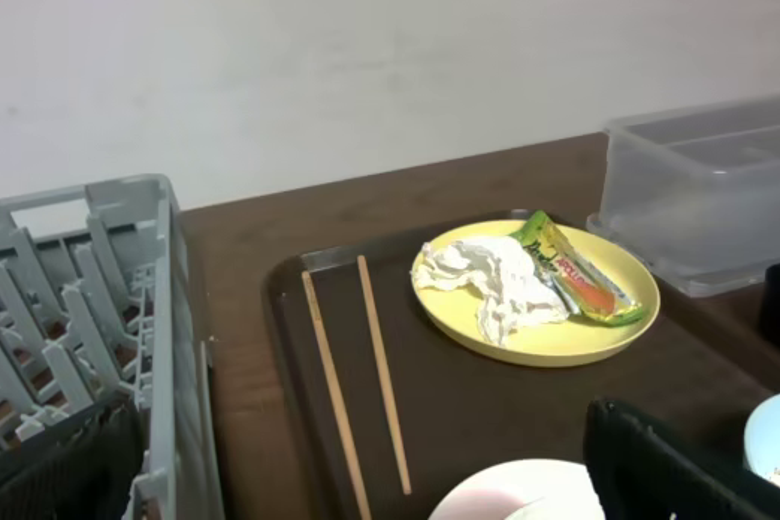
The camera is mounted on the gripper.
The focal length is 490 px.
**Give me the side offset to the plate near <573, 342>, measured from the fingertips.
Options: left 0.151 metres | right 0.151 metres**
right 0.151 metres

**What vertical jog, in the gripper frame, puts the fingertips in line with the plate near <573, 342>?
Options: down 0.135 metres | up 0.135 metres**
down 0.135 metres

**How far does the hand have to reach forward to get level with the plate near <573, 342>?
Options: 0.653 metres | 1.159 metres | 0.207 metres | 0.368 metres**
0.207 metres

